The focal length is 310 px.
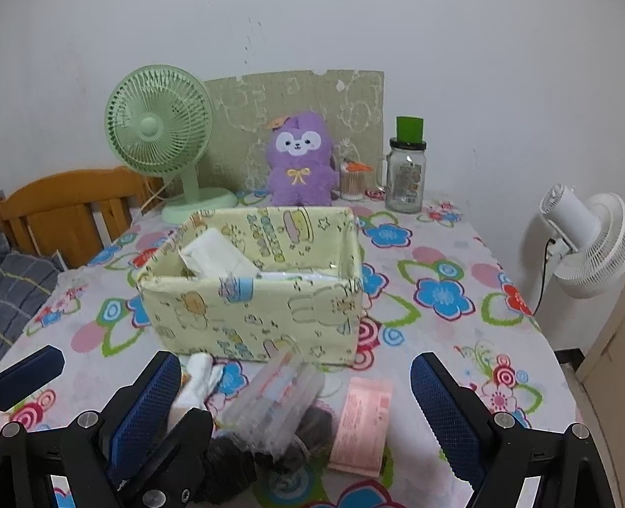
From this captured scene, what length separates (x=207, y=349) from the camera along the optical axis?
273 mm

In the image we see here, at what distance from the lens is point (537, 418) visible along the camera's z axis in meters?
0.195

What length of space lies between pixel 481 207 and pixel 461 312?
1.618 feet

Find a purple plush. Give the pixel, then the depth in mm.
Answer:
(300, 161), 575 mm

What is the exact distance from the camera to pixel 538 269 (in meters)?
0.771

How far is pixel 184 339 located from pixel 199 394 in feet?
0.192

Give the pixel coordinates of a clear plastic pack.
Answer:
(277,402)

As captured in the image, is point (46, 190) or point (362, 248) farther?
point (46, 190)

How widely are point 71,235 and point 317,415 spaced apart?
1.031 meters

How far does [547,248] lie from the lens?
22.70 inches

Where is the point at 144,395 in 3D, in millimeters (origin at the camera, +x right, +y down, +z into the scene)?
(-51, 43, 77)

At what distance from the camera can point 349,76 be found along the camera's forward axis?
587mm

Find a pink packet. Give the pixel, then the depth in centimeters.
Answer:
(361, 427), 20.9 centimeters

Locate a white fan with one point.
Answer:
(590, 239)

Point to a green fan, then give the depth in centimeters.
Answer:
(161, 128), 44.5 centimeters

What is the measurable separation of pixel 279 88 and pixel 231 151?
7.57 inches

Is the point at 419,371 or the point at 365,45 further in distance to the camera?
the point at 365,45

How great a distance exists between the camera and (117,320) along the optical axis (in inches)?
13.04

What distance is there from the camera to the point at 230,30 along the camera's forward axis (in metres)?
0.538

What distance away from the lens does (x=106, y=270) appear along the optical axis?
0.435 m

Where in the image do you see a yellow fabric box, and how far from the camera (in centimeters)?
(253,307), 24.0 centimeters

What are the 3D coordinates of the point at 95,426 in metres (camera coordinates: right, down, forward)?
(-0.059, 0.047, 0.058)

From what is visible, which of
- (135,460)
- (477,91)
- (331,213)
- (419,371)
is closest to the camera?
(135,460)
